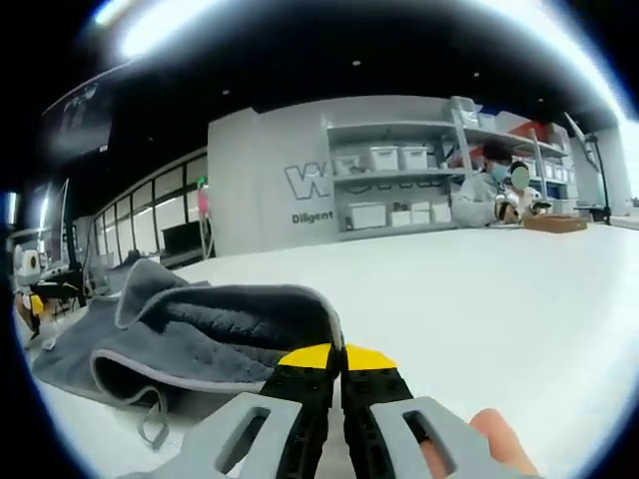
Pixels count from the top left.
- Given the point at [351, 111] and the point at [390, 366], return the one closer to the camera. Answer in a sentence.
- Between the point at [351, 111] and the point at [390, 366], the one that comes first in depth is the point at [390, 366].
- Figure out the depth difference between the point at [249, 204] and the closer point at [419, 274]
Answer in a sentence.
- The point at [249, 204] sits deeper in the scene than the point at [419, 274], by 7.2 feet.
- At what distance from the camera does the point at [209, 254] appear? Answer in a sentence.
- The camera sees the point at [209, 254] at a depth of 8.2 feet.
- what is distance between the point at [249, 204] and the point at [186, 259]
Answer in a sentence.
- The estimated distance from the point at [186, 259] to the point at [249, 204] is 3.7 feet.
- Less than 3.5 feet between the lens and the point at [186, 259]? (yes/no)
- no
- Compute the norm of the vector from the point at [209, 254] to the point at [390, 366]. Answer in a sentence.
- From the point at [209, 254] to the point at [390, 366] it is 9.6 feet.
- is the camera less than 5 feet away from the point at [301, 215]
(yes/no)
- no
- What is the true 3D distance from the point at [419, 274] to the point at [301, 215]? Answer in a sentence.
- distance from the point at [419, 274] to the point at [301, 215] is roughly 7.9 feet
